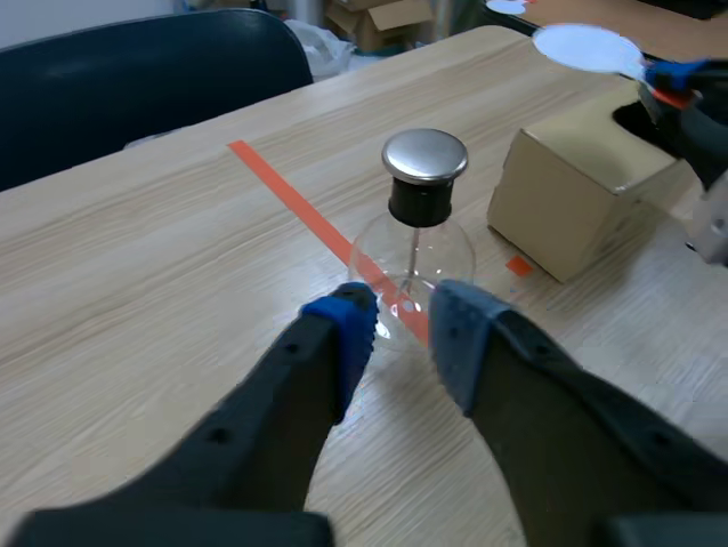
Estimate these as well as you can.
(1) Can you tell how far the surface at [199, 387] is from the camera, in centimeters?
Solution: about 32.4 centimeters
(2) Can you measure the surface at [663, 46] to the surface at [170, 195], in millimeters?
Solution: about 784 millimeters
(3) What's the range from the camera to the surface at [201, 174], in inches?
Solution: about 19.0 inches
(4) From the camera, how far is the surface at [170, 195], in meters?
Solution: about 0.459 meters
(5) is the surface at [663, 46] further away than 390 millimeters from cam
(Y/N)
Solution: Y
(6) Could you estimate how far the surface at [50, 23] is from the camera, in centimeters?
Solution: about 160.3 centimeters
